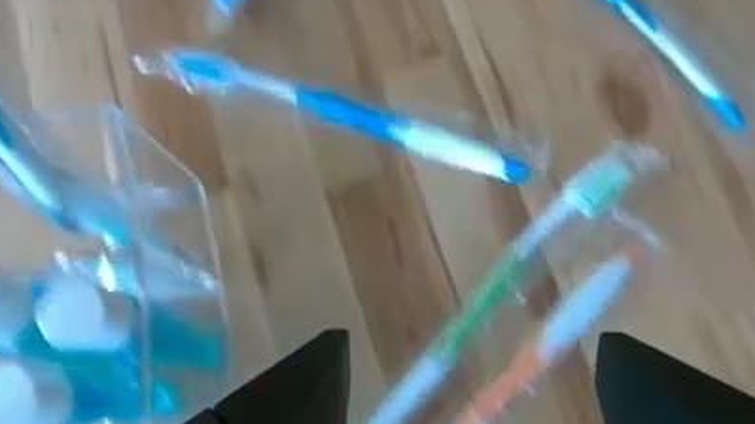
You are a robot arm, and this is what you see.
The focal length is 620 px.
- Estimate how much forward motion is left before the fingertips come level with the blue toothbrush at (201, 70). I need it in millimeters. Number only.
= 233
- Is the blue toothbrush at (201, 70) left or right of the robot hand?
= left
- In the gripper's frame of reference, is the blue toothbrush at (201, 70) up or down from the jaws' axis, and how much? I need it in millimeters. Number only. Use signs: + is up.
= 39
